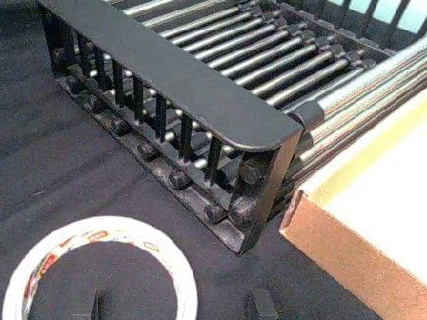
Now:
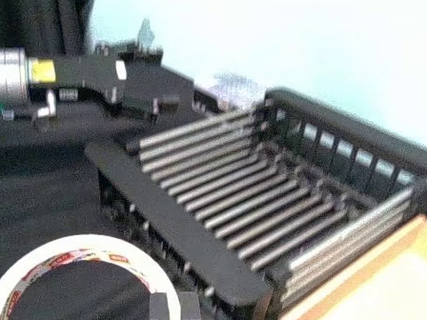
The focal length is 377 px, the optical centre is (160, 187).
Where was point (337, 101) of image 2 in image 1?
out of view
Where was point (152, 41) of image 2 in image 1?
out of view
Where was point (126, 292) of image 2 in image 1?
[90, 173]
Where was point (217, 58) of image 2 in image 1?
out of view
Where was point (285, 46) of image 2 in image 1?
out of view
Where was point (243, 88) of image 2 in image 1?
out of view
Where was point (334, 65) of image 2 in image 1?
out of view
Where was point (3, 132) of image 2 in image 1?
out of view
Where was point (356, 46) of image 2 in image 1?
out of view
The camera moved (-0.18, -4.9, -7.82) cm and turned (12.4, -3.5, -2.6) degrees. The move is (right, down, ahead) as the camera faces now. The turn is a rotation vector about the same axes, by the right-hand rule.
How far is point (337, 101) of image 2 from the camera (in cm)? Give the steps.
Match in image 1: out of view, so can't triangulate
Depth by eye ≈ 50.5 cm
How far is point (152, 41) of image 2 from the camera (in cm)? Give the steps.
Match in image 1: out of view, so can't triangulate
Depth by eye ≈ 82.6 cm
